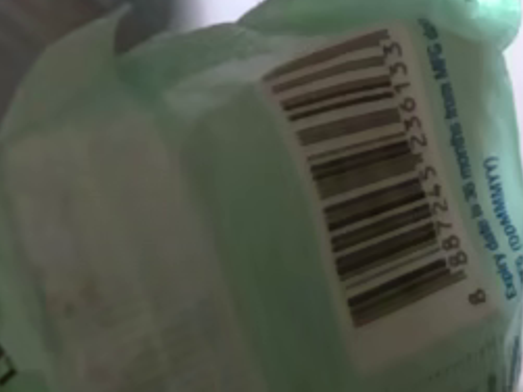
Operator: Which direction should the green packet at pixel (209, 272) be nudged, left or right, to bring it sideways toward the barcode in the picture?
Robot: Right.
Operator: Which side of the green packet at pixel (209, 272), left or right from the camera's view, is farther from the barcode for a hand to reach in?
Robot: Left.
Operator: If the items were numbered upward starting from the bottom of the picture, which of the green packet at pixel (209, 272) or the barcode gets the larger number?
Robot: The barcode.
